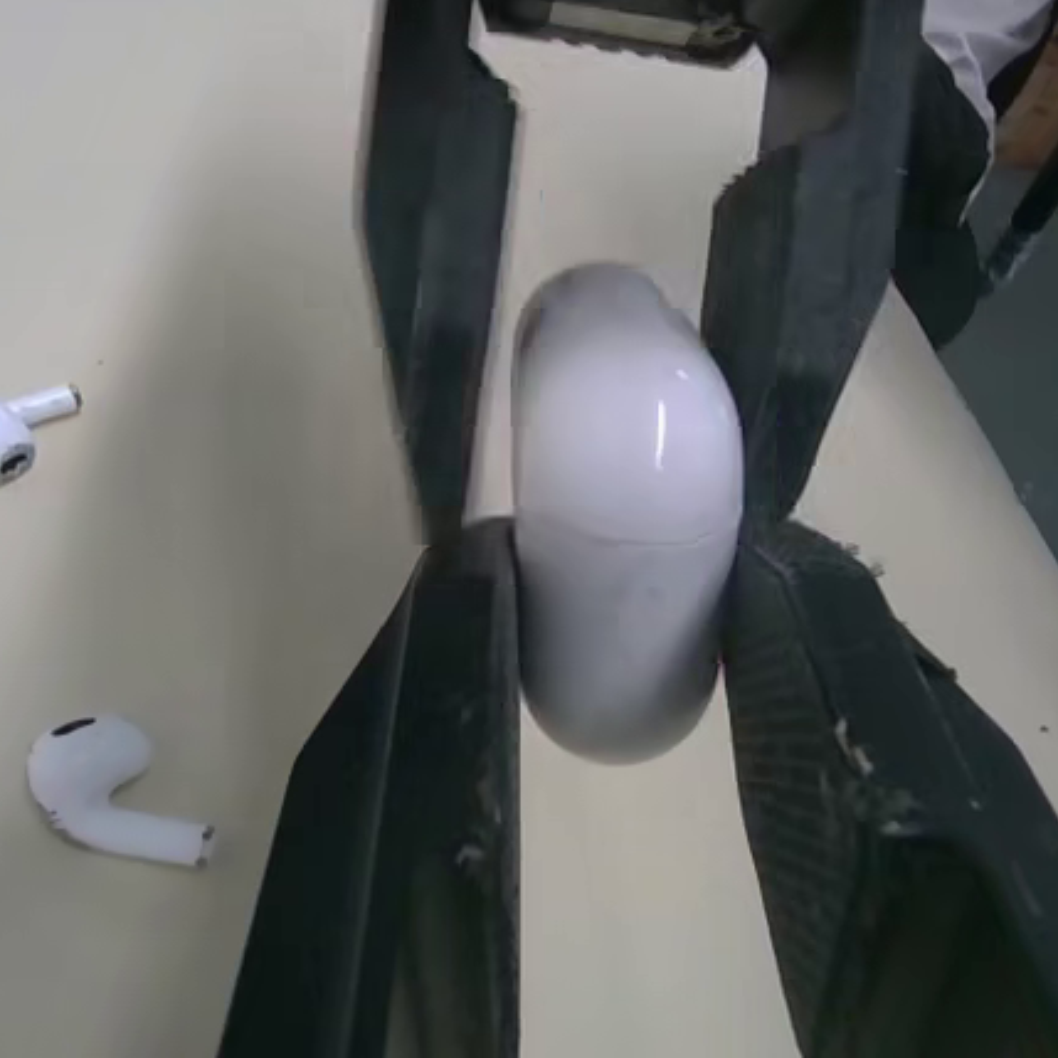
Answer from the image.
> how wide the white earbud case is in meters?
0.019
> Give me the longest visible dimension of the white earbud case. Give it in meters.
0.045
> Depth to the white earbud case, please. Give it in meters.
0.075
